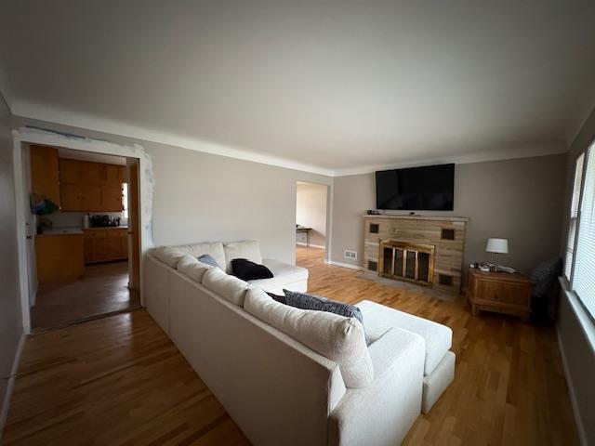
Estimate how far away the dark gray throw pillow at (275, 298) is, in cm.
165.5
